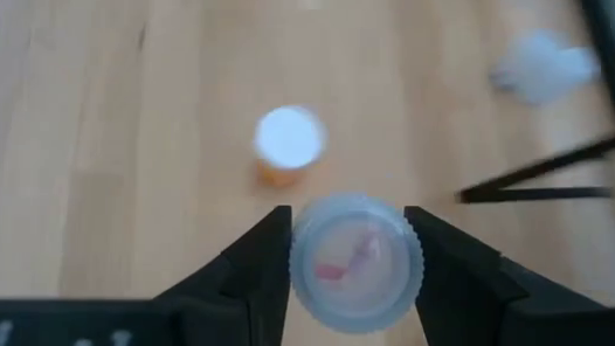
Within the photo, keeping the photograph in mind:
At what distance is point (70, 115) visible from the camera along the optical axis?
0.298 meters

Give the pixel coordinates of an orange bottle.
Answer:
(289, 146)

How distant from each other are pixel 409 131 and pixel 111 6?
291 millimetres

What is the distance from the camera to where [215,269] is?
6.9cm

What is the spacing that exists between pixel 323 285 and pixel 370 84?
0.292m

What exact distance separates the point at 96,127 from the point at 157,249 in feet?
0.360

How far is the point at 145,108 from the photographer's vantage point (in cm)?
31.0

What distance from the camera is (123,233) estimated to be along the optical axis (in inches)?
11.10

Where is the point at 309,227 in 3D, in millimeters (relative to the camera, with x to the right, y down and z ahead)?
(0, 13, 93)

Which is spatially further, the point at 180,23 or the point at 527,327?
the point at 180,23

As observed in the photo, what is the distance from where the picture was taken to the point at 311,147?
0.256m

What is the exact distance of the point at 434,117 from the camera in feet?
1.177

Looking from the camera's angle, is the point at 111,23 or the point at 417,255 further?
the point at 111,23

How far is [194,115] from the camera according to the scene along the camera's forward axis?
31.6cm

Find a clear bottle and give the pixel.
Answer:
(357, 262)

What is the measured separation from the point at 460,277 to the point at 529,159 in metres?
0.348

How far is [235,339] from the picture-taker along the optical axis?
0.055 m

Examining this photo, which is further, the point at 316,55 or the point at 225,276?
the point at 316,55

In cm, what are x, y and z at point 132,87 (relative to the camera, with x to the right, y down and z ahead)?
(-14.6, -7.2, 31.3)
